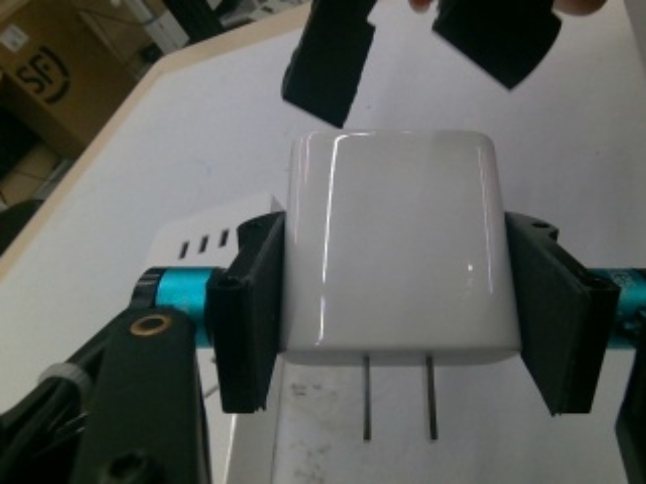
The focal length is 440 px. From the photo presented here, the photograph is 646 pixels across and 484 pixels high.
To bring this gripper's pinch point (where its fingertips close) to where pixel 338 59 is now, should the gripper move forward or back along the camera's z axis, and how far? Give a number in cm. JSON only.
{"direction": "forward", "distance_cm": 2.9}

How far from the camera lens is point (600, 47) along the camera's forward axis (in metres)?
0.253

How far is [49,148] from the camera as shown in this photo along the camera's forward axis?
2.497 metres

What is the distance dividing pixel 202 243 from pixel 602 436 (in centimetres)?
21.2

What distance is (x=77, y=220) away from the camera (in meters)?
0.419

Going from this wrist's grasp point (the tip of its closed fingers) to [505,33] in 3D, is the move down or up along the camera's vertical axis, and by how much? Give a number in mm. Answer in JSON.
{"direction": "up", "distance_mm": 75}

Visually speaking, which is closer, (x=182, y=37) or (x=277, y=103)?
(x=277, y=103)

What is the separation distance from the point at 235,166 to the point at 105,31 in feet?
9.049

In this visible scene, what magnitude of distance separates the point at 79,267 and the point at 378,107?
0.267 meters

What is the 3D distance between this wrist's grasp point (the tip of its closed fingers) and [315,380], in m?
0.109

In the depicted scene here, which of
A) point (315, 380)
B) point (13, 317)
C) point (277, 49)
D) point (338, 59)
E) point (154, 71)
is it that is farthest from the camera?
point (154, 71)

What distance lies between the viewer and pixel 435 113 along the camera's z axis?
11.13 inches

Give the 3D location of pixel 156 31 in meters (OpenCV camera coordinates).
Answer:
(-0.817, -1.041, 2.212)

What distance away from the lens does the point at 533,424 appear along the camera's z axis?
0.498 ft

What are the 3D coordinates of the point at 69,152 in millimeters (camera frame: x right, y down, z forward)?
(-1388, -495, 2501)

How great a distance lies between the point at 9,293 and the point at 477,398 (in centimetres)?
39.7

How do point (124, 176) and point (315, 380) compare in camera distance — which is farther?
point (124, 176)

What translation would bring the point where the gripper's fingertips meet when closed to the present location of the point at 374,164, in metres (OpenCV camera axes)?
(-0.007, -0.024, -0.020)

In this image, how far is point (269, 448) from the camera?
0.615 feet

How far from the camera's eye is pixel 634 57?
0.236m

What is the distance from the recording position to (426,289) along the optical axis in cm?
8.3

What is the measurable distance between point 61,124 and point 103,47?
1.836 feet

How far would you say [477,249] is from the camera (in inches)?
3.39

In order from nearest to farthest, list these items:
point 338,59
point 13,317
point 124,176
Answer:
point 338,59, point 13,317, point 124,176

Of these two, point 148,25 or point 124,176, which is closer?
point 124,176

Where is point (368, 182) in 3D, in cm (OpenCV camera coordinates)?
(1.0, -1.2, 9.1)
